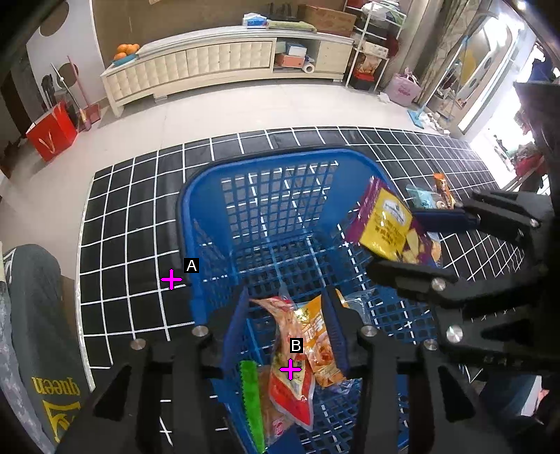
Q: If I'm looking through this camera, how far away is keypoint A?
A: 23.8 cm
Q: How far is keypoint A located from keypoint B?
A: 17.7 cm
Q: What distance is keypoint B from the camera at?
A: 15.5 cm
